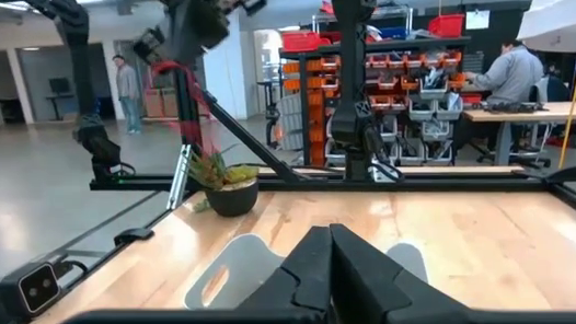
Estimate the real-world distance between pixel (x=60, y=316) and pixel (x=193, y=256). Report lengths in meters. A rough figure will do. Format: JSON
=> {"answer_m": 0.17}
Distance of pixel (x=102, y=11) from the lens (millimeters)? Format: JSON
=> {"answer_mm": 4879}
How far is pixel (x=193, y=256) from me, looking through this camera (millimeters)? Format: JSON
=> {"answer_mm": 508}
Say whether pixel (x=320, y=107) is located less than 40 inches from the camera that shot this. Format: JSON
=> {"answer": false}
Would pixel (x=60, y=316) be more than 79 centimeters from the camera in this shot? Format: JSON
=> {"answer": false}
